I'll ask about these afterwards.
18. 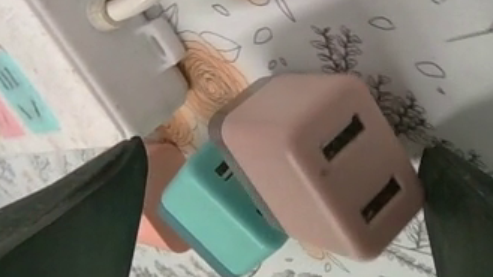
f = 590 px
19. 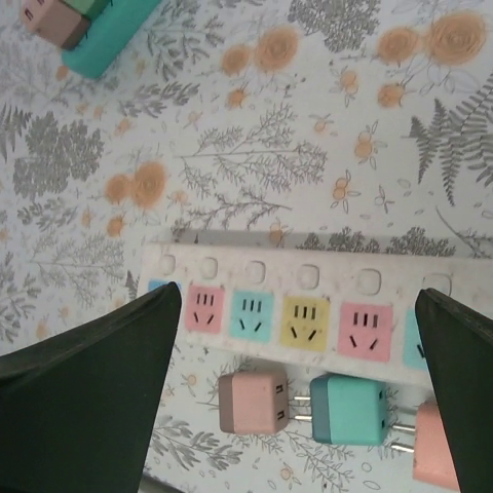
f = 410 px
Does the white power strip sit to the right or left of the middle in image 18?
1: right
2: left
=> 2
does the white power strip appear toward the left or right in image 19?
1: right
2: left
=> 1
